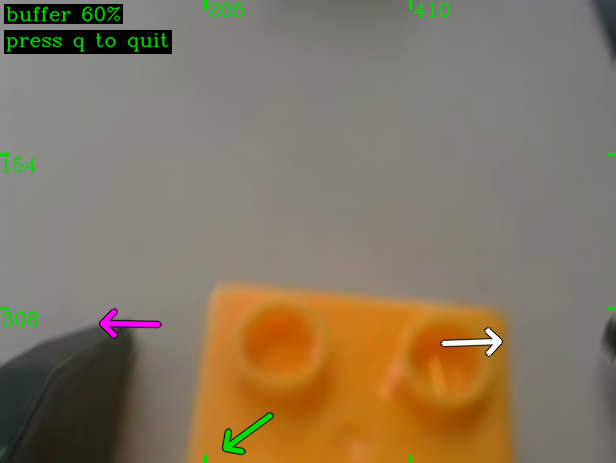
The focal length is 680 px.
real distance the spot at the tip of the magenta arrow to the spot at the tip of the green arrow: 0.041 m.
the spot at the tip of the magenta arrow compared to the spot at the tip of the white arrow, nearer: The spot at the tip of the white arrow.
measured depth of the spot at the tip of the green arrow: 0.069 m.
